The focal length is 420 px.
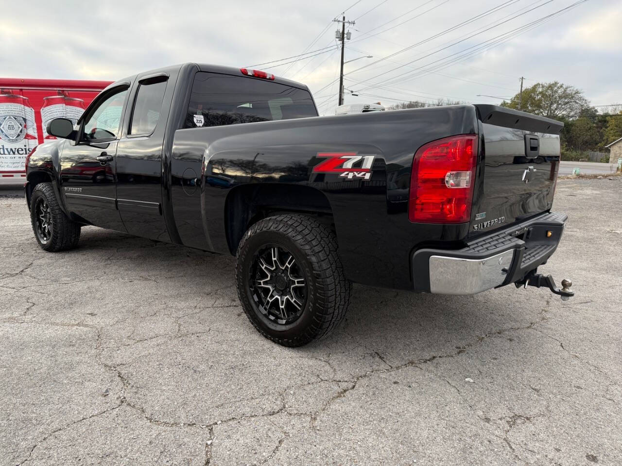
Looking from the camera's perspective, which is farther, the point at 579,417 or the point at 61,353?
the point at 61,353

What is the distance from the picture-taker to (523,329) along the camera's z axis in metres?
3.08

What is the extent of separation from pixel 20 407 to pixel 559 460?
2505mm

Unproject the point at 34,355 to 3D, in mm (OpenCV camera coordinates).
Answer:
(-1700, 755, 2596)

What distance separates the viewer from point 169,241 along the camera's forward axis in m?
3.51

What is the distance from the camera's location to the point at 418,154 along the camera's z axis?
207 centimetres

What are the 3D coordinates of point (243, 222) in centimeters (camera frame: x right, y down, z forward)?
(-49, -8, 304)

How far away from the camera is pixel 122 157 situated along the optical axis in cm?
368

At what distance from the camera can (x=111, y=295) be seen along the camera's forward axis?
12.0ft

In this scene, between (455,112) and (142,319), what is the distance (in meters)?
2.56

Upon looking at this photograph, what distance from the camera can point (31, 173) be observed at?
5.11m

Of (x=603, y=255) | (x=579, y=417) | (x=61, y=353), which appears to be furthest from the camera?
(x=603, y=255)

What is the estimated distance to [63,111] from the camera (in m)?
11.1

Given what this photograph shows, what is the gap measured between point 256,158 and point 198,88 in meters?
1.16

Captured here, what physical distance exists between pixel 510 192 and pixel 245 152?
5.44ft

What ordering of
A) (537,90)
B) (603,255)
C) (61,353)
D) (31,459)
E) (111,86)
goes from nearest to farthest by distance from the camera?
(31,459) < (61,353) < (111,86) < (603,255) < (537,90)

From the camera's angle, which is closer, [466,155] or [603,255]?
[466,155]

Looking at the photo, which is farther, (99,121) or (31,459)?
(99,121)

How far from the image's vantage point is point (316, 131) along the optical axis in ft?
8.00

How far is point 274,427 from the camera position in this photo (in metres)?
1.97

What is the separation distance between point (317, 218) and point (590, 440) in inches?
70.8

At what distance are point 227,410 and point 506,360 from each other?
5.65 feet

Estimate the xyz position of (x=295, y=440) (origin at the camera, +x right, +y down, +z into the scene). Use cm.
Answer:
(-7, 93, 189)
